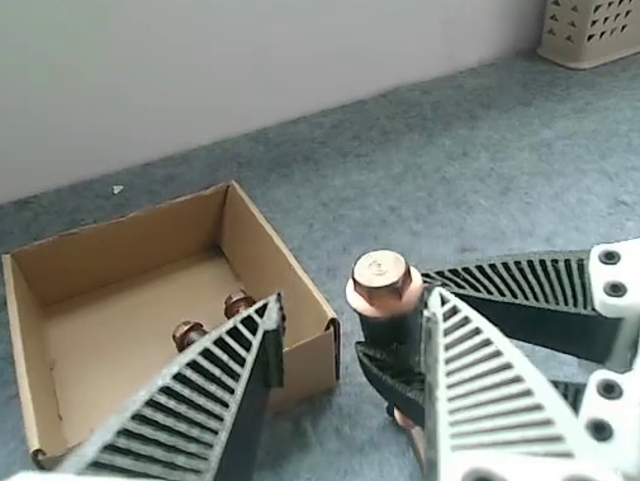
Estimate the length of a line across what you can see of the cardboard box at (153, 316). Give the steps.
Actual span ≈ 15.5 cm
Opposite edges: (13, 347), (310, 283)
Span in the image = sqrt((310 - 13)^2 + (347 - 283)^2) = 304 px
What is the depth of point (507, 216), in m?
0.43
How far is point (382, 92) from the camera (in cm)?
60.7
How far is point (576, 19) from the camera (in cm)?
60.2
